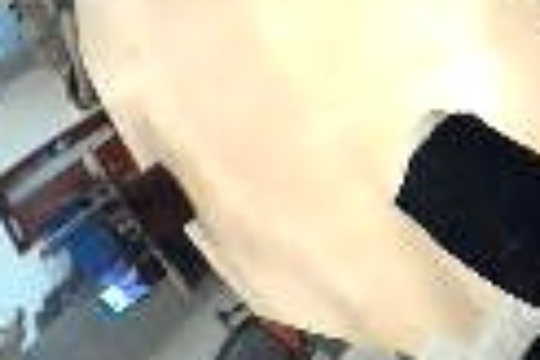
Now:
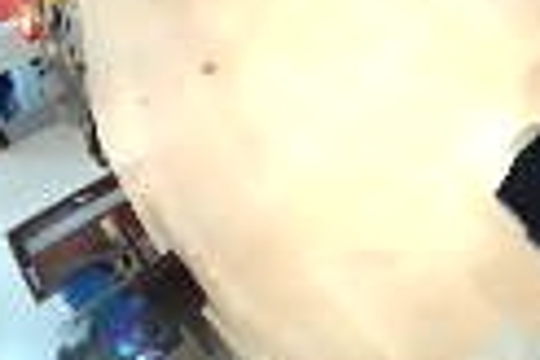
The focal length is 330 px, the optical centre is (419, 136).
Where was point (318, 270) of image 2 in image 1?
[342, 102]
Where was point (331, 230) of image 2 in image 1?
[370, 36]
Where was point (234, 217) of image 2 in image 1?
[244, 70]
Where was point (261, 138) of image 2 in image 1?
out of view
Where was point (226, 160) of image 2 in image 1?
out of view
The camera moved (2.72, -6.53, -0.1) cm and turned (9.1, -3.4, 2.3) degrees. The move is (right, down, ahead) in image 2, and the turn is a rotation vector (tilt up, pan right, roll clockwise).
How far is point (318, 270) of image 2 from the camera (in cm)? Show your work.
In image 1: (342, 102)
Lens distortion: too large to triangulate
Depth by eye ≈ 17.7 cm
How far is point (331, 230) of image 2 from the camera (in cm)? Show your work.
In image 1: (370, 36)
Lens distortion: small
Corrected for the turn = (370, 36) rotated by (-9.1, 3.4, -2.3) degrees = (388, 93)
Parallax in y = 93 − 230 = -137 px
Pixels from centre = 93 − 136 = -43 px
Depth = (focal length × move down − pixels from centre × move ahead) / parallax = (330 × (-6.53) − (-43) × (-0.1)) / (-137) = (-2154.9 − 4.3) / (-137) = -2159.2 / (-137) = 15.8 cm
